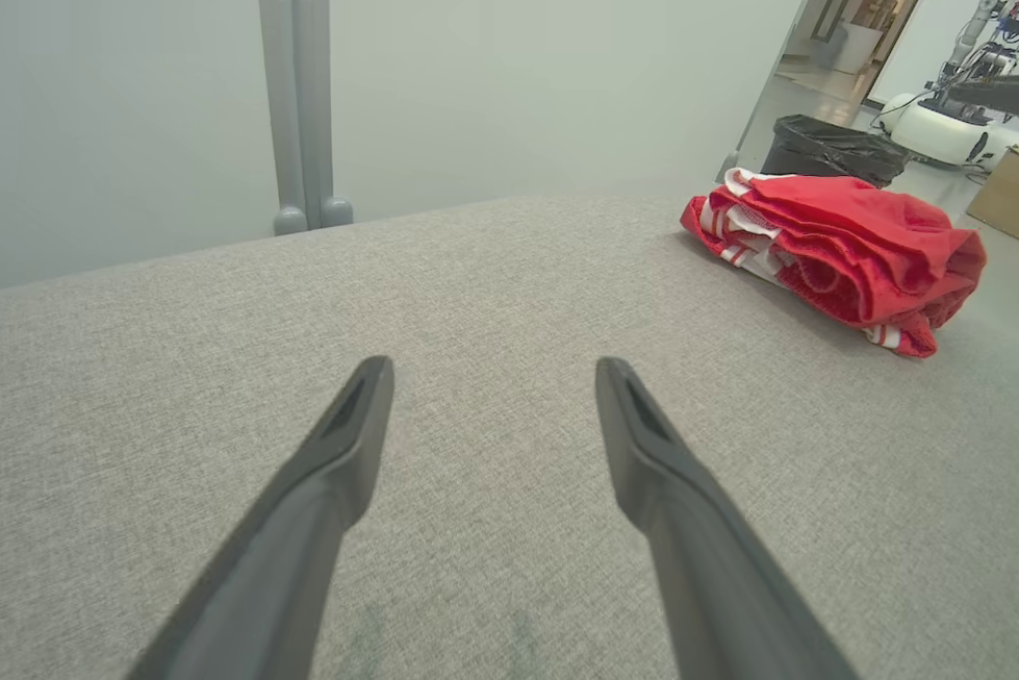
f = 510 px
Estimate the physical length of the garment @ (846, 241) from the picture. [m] Looks like 0.183 metres.
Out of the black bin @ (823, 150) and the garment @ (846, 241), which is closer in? The garment sits closer.
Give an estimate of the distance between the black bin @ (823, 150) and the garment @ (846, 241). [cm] Best guess: 93.9 centimetres.
